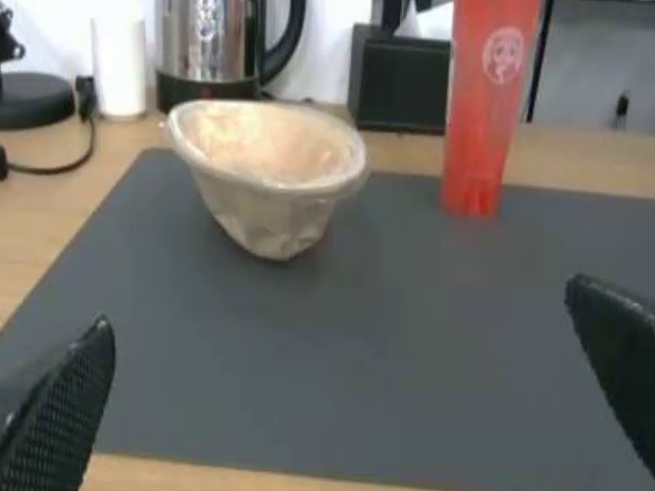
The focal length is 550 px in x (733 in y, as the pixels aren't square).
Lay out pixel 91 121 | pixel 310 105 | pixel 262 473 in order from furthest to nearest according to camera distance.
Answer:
1. pixel 310 105
2. pixel 91 121
3. pixel 262 473

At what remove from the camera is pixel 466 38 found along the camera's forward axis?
51.7 cm

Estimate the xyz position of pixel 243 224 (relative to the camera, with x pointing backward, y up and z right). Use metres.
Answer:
(-0.429, 0.011, -0.066)

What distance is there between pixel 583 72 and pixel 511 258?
9.845 feet

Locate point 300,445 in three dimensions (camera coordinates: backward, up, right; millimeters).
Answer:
(-300, -83, -15)

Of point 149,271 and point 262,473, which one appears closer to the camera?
point 262,473

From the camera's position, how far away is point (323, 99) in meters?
0.900

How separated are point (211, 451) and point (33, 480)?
0.215m

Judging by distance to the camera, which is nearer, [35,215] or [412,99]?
[35,215]

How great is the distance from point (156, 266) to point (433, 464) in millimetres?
245

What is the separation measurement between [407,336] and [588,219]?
304 mm

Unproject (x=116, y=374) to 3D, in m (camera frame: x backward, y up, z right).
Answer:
(-0.330, -0.060, -0.129)

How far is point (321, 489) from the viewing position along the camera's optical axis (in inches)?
10.95

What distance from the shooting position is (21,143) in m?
0.638

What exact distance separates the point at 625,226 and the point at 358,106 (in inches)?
13.55

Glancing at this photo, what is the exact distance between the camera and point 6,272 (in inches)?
16.08

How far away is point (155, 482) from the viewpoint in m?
0.271

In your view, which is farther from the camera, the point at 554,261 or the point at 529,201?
the point at 529,201

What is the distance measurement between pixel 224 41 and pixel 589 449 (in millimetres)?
585

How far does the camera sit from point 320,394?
1.097ft

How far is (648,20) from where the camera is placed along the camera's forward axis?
9.952ft

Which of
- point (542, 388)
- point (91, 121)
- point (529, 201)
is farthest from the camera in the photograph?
point (91, 121)

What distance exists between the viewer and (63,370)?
9.3 centimetres
